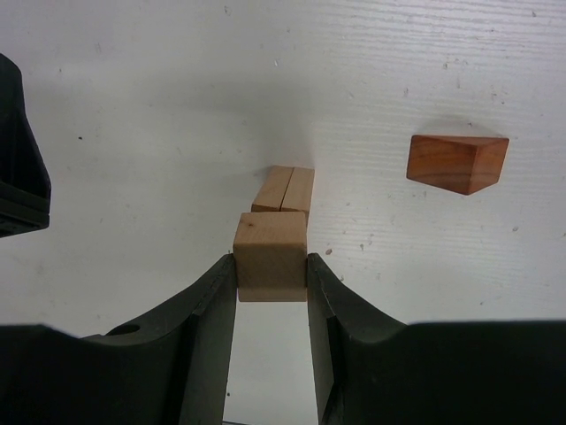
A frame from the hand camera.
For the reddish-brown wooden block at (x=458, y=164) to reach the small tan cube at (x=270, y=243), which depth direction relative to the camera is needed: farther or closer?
Closer.

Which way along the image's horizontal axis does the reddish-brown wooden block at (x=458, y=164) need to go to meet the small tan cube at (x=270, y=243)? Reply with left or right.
Left.

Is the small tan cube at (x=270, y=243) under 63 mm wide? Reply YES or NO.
YES.

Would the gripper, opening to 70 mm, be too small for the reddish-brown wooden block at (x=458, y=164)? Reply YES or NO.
NO.

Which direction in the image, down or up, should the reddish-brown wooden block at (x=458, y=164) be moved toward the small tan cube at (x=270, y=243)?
Down.

